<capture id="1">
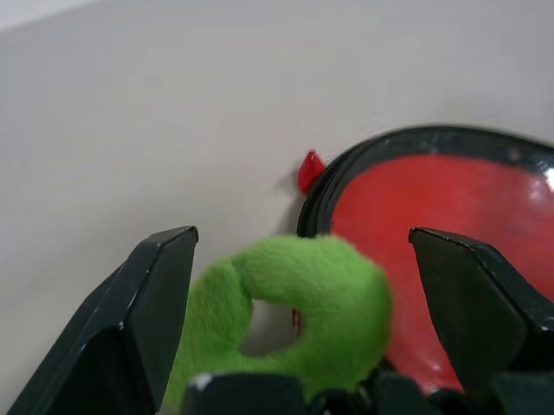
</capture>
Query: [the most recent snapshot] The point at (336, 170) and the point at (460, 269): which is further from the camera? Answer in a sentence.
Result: In terms of distance to the camera, between the point at (336, 170) and the point at (460, 269) the larger belongs to the point at (336, 170).
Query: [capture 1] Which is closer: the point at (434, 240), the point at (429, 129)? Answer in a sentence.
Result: From the camera's viewpoint, the closer of the point at (434, 240) and the point at (429, 129) is the point at (434, 240).
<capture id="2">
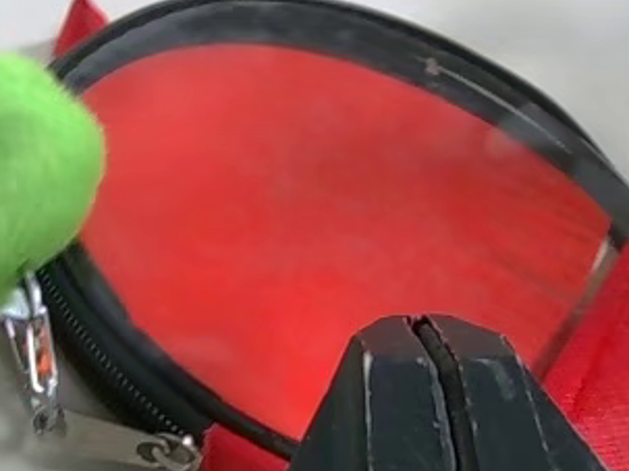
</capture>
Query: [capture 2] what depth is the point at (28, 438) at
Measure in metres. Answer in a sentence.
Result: Looking through the camera, the point at (28, 438) is about 0.159 m away.
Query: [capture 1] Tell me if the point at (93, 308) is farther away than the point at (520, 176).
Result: no
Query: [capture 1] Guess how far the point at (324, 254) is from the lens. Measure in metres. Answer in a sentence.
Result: Measured from the camera, the point at (324, 254) is 0.104 m away.
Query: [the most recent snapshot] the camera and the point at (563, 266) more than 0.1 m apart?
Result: yes
